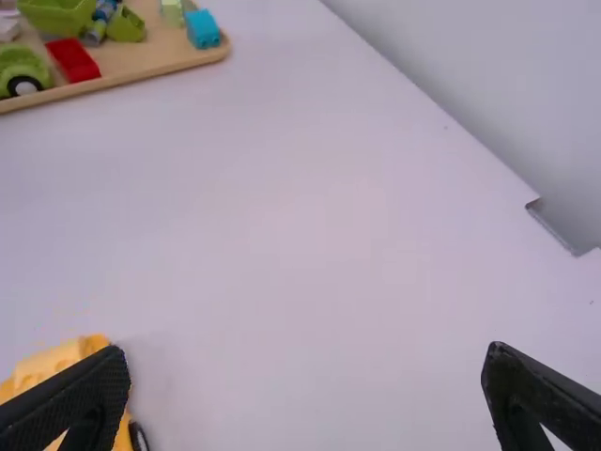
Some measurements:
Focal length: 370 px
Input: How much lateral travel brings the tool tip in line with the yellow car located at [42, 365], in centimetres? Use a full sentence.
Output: The horizontal offset in the image from the tool tip to the yellow car located at [42, 365] is 13.8 cm left.
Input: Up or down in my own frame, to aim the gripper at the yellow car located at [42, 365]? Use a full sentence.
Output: In the gripper's frame, the vertical direction toward the yellow car located at [42, 365] is down.
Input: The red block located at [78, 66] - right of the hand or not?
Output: Nope.
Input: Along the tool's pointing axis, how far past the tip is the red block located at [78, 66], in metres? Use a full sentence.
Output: The approach-axis offset between the TCP and the red block located at [78, 66] is 0.342 m.
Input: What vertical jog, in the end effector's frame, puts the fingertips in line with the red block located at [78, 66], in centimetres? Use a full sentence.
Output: The gripper's vertical error to the red block located at [78, 66], expressed in its own frame, is 6.0 cm up.
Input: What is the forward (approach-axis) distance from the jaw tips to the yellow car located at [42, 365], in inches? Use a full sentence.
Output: Counting only the direction the gripper points, the yellow car located at [42, 365] is ahead of the jaw tips by 2.8 in.
